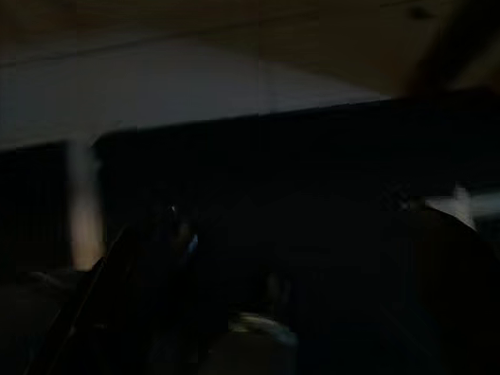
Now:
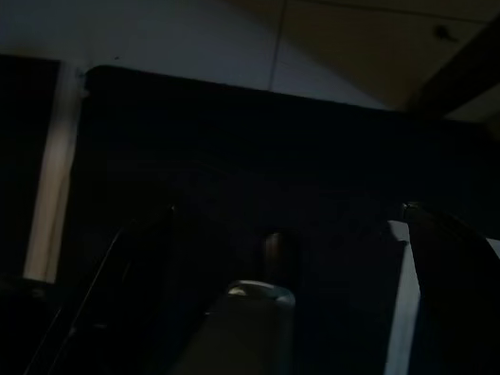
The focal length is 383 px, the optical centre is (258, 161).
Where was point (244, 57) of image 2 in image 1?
[239, 88]
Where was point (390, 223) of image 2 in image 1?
[427, 205]
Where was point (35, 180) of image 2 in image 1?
[68, 263]
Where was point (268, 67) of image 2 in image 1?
[264, 91]
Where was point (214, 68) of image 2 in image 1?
[213, 107]
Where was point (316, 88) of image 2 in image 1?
[316, 98]
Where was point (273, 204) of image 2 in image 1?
[308, 219]
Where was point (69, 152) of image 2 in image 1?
[95, 226]
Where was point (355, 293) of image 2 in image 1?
[415, 284]
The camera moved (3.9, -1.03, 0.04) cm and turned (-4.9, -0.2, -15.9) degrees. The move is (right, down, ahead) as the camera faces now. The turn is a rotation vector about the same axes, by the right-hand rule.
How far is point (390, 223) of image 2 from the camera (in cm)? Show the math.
In image 1: (427, 205)
Lens distortion: small
Without the rotation = (427, 205) rotated by (4.9, 0.2, 15.9) degrees = (413, 217)
Disparity in x = 413 - 390 = 23 px
Pixels from centre = 413 - 258 = 155 px
Depth = (focal length × move right - pixels from centre × move ahead) / disparity = (383 × 3.9 - 155 × 0.04) / 23 = (1493.7 - 6.2) / 23 = 1487.5 / 23 = 64.7 cm
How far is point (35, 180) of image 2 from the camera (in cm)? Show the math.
In image 1: (68, 263)
Lens distortion: small
Without the rotation = (68, 263) rotated by (4.9, 0.2, 15.9) degrees = (56, 174)
Disparity in x = 56 - 35 = 21 px
Pixels from centre = 56 - 258 = -202 px
Depth = (focal length × move right - pixels from centre × move ahead) / disparity = (383 × 3.9 - (-202) × 0.04) / 21 = (1493.7 - (-8.08)) / 21 = 1501.78 / 21 = 71.5 cm
